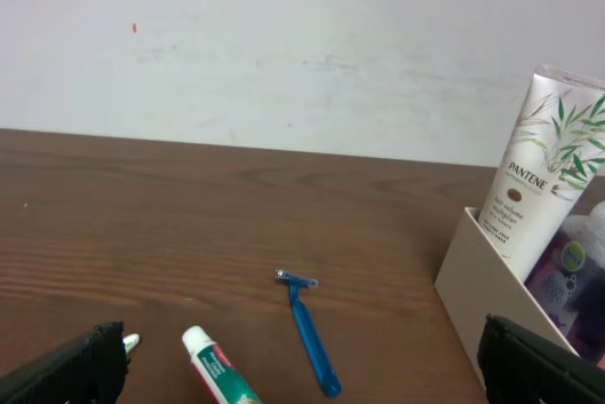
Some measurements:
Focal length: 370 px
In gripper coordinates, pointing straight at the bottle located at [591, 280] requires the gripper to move down.
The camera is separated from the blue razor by 352 mm.
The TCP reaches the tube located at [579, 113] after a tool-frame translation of 180 mm right, 23 mm up and 165 mm forward.
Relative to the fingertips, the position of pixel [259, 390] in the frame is lower.
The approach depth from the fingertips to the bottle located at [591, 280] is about 137 mm.
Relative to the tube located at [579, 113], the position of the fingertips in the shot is lower.
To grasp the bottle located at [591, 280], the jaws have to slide right.
